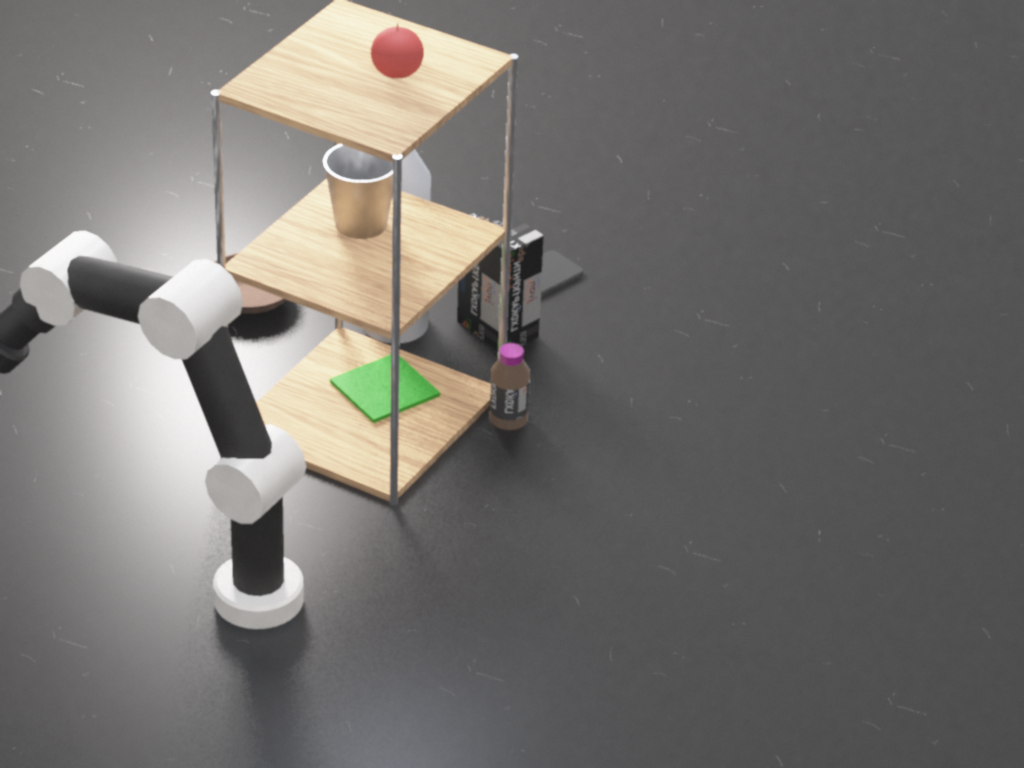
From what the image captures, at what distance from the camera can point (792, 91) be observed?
4465 mm

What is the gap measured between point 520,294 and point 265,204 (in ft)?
1.59

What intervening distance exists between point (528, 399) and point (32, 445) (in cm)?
62.4

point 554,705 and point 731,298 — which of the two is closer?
point 554,705

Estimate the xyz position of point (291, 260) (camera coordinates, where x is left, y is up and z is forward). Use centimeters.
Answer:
(26.7, 15.0, 362.4)

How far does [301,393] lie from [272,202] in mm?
456

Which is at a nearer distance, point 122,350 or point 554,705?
point 554,705

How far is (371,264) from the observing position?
11.887 ft

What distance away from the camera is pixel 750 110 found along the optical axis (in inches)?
173.96

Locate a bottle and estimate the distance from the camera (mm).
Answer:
[509, 389], 3752 mm

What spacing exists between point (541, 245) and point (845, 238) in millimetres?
522

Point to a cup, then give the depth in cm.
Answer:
[359,191], 360.9 cm

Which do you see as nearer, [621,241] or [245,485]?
[245,485]

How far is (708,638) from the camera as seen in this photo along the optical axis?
3490 mm

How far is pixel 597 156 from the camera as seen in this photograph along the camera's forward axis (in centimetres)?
430.6

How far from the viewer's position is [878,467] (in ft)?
12.32

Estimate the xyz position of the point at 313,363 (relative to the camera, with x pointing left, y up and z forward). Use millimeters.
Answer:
(257, 27, 3872)

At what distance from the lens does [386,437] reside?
3754mm

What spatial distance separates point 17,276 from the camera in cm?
402.2
